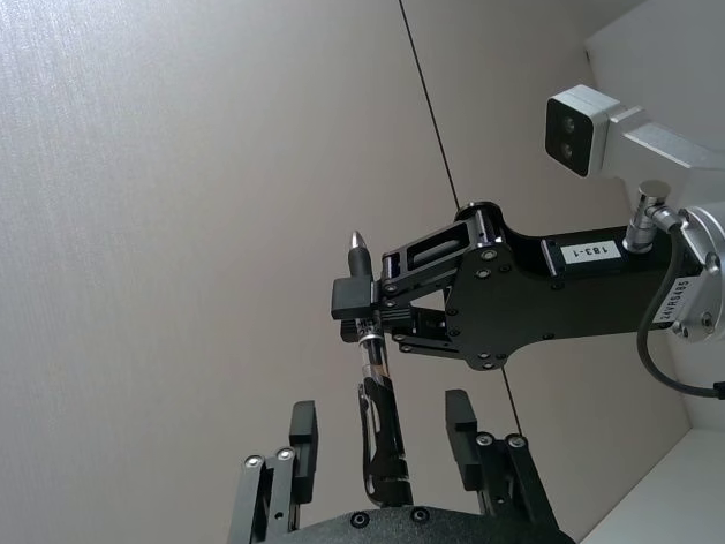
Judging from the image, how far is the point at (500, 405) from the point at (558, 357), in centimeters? Approximately 13.1 cm.
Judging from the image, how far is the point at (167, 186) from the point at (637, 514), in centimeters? Approximately 68.5 cm.
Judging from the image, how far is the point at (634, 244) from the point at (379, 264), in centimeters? Approximately 28.8 cm.
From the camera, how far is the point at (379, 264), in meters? Approximately 0.463 m.
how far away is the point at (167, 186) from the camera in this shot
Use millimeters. Approximately 359 mm.
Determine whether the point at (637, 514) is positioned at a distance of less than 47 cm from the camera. No.
